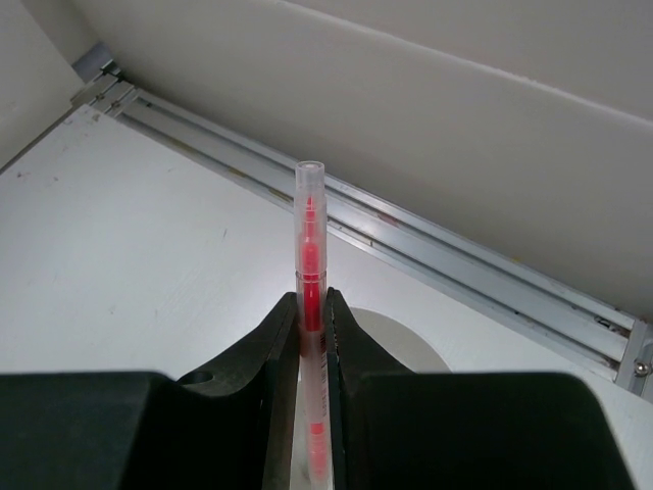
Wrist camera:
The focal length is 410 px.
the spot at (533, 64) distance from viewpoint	22.9 cm
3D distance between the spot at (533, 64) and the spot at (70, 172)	44.4 cm
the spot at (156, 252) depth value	37.4 cm
